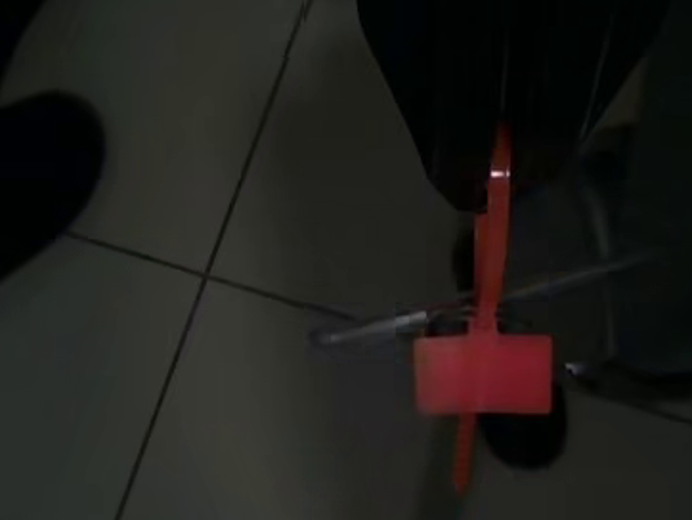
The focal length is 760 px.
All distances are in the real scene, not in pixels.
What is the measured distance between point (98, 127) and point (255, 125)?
0.145 meters

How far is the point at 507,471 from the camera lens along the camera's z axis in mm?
624

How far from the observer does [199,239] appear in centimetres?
69.5

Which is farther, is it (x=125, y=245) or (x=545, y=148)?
(x=125, y=245)

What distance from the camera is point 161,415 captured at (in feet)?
2.180

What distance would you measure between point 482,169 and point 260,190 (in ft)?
2.023

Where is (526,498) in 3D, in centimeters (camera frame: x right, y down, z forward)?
(15.2, 20.0, 61.9)

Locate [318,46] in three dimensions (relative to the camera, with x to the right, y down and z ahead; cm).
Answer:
(-2.4, -19.9, 72.4)

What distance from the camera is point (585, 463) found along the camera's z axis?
0.619m

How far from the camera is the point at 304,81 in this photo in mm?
718

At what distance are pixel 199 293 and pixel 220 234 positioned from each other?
5.6cm

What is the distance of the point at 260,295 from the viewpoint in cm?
67.8

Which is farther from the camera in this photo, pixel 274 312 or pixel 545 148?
pixel 274 312

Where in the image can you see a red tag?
(484, 373)

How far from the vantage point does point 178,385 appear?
66.9cm

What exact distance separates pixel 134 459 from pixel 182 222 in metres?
0.210

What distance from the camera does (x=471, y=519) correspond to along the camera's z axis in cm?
62.1
